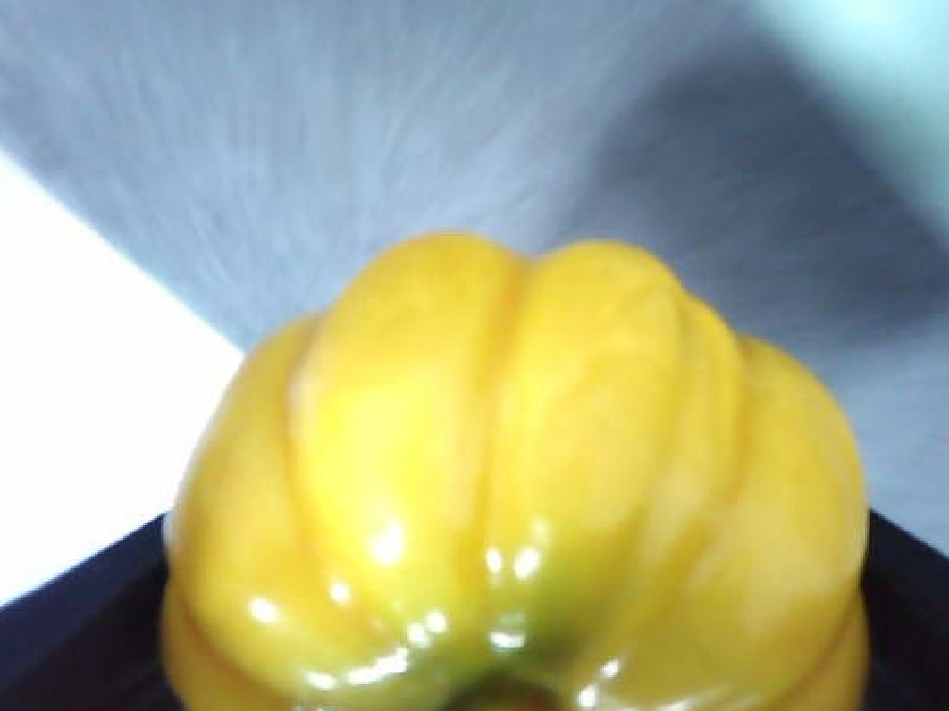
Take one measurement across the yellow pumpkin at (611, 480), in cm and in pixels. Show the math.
True size ≈ 7.1 cm
Endpoints: (184, 480), (862, 480)
Size in pixels = 862 - 184 = 678 px
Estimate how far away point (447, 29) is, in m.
0.171
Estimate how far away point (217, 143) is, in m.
0.190
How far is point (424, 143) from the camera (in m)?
0.182
